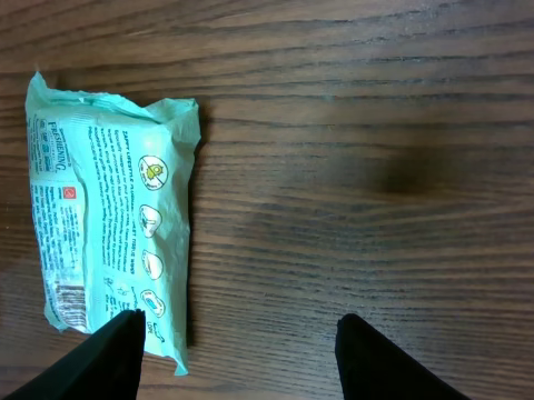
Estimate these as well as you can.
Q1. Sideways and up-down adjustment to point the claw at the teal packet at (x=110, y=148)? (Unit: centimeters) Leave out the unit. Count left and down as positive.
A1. [5, -3]

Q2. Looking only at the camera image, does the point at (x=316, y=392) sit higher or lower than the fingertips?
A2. lower

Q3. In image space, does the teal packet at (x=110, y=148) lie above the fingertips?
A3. yes

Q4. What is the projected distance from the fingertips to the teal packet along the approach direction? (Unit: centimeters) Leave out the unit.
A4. 6

